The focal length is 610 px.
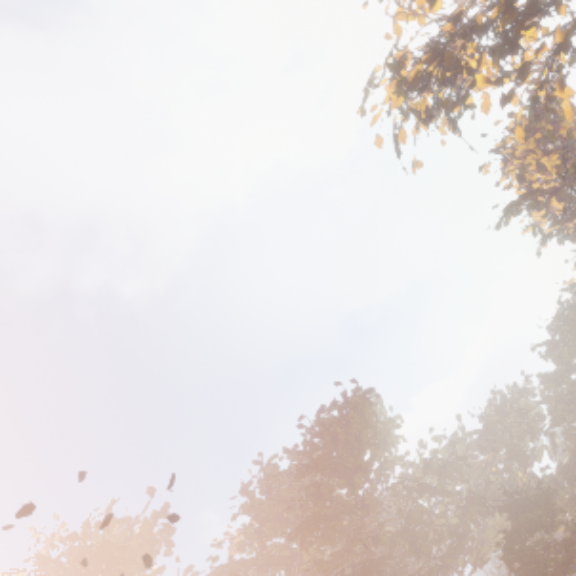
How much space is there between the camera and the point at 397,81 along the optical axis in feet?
82.7

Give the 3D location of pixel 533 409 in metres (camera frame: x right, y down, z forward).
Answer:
(24.39, 11.47, 58.54)

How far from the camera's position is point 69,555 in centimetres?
5991

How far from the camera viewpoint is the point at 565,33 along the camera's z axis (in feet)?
86.4

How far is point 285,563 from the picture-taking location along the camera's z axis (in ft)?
230

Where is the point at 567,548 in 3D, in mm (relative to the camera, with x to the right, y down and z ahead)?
(15593, 13990, 33490)

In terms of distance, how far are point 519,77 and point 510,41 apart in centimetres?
401

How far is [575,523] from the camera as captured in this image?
112 ft

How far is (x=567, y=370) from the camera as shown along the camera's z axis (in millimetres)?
51590

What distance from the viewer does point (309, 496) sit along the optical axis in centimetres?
5281

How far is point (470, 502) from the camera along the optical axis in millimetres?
47444

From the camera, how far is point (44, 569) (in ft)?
224

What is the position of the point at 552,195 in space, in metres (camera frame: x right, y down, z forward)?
(24.68, -8.72, 52.67)

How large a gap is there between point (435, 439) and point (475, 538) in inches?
331
